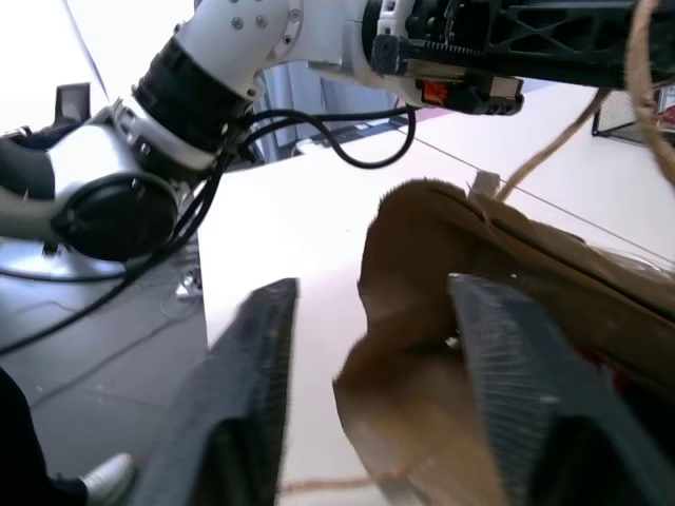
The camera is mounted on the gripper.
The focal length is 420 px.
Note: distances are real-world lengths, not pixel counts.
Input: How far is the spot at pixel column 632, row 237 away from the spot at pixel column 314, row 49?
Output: 32.3 centimeters.
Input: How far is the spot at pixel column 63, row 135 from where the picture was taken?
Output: 25.2 centimeters.
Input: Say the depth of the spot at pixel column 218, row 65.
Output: 21.9 centimeters.
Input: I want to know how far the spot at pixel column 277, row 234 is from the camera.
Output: 50.2 centimeters.
